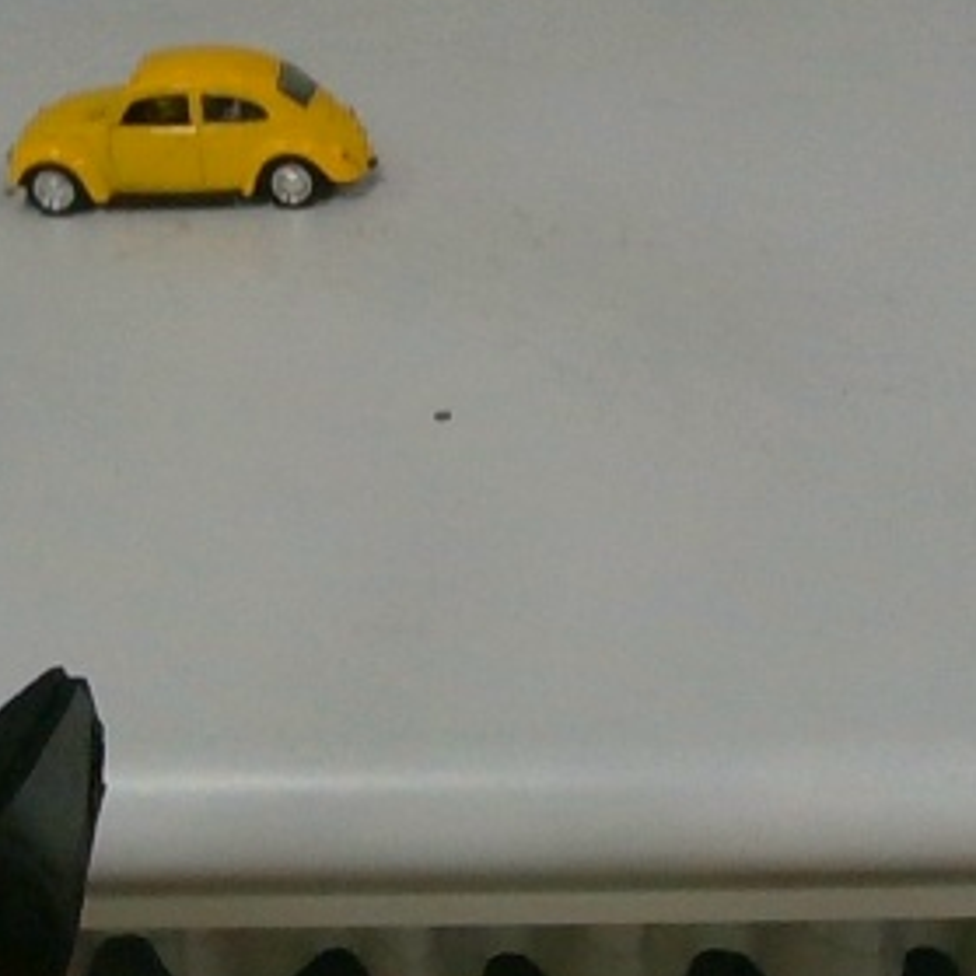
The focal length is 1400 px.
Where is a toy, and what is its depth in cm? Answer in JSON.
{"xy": [211, 120], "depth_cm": 47.9}
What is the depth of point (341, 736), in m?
0.311
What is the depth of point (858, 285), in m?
0.464
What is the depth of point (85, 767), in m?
0.099
